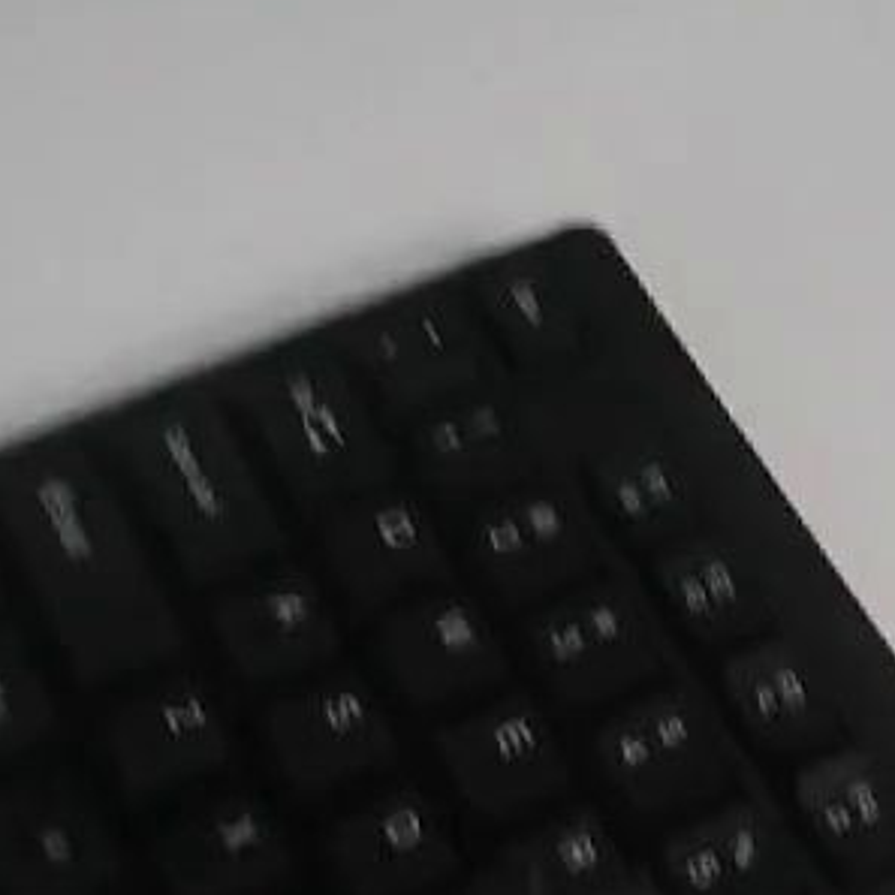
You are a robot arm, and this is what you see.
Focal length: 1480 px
(1) If someone accidentally deleted half the image and the part of the keyboard located at (170,700) vanished, which half went, left or right?
Solution: Left
(2) If the robot turns its camera a little to the right, does the keyboard located at (170,700) move toward the middle of the view?
Solution: No
